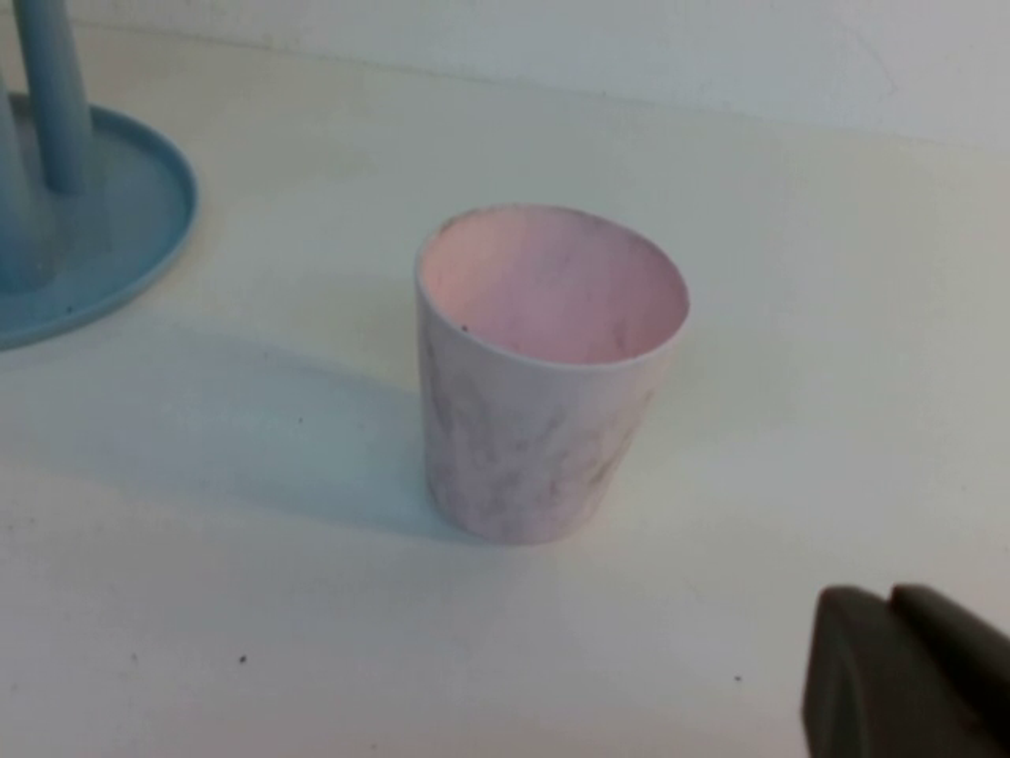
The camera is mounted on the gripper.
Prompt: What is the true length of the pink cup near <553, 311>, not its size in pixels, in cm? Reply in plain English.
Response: Around 10.3 centimeters, longest side.

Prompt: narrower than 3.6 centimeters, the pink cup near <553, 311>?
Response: No.

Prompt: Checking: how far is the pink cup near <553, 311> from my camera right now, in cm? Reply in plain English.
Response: Roughly 31.4 centimeters from the viewpoint.

